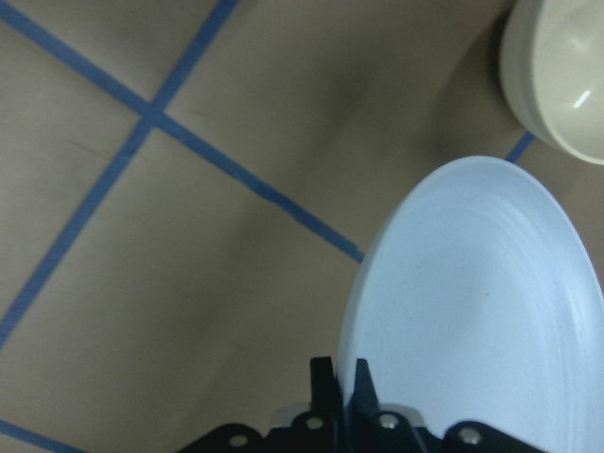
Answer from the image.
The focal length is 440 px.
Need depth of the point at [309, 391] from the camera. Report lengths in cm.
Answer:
About 35.1 cm
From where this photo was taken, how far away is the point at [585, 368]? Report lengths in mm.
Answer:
About 236 mm
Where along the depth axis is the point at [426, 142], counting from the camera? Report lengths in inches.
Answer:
About 12.8 in
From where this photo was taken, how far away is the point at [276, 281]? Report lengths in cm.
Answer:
About 32.3 cm
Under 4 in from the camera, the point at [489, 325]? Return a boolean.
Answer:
False
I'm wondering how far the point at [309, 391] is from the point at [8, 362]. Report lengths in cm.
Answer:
About 21.4 cm
